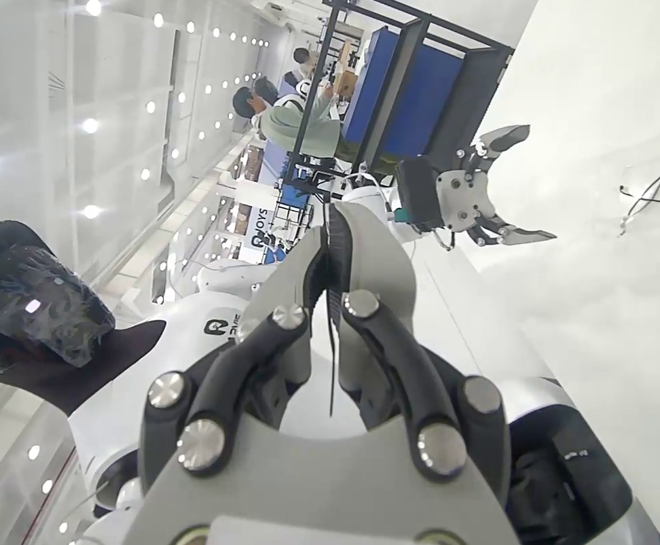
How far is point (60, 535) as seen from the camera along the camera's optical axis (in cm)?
402.6

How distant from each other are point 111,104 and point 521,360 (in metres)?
5.415

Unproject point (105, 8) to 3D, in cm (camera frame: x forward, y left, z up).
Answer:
(345.1, 286.5, 334.0)

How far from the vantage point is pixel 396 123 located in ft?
5.495

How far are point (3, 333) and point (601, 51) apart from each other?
937 mm

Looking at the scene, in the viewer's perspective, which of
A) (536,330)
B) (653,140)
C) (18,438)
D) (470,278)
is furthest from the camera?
(18,438)

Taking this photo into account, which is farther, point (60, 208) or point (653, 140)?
point (60, 208)

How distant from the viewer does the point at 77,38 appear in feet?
10.644

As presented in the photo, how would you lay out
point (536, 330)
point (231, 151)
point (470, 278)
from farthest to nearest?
point (231, 151)
point (470, 278)
point (536, 330)

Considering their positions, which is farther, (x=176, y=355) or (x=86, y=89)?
(x=86, y=89)

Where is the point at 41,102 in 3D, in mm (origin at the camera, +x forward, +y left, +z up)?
(3126, 3218, 1856)

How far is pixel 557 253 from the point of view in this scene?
50.8 cm

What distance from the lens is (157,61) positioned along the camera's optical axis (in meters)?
4.660

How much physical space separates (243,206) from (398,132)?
4.935m

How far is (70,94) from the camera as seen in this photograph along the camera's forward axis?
3.423 meters

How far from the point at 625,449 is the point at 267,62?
7.285 metres

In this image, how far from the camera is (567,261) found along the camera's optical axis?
48.9cm

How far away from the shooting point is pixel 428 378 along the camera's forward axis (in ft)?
0.240

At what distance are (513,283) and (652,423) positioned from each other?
274mm

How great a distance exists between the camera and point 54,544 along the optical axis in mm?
3948

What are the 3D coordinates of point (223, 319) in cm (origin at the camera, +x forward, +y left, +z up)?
(49.4, 15.3, -7.0)

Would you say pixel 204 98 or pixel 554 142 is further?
pixel 204 98

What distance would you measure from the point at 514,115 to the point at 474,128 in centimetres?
74.5
